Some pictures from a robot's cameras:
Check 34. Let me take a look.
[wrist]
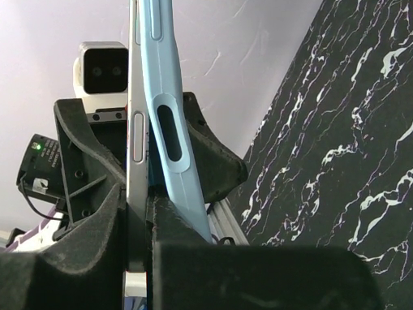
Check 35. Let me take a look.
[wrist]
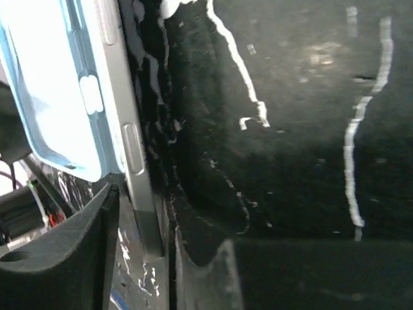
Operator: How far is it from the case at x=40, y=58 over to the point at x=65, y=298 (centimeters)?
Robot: 16
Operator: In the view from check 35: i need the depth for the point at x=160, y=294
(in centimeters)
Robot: 22
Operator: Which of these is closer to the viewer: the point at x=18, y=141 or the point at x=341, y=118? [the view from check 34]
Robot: point at x=341, y=118
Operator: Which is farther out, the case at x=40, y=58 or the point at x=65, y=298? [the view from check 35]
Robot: case at x=40, y=58
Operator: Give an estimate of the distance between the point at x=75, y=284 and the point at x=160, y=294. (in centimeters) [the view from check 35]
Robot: 14
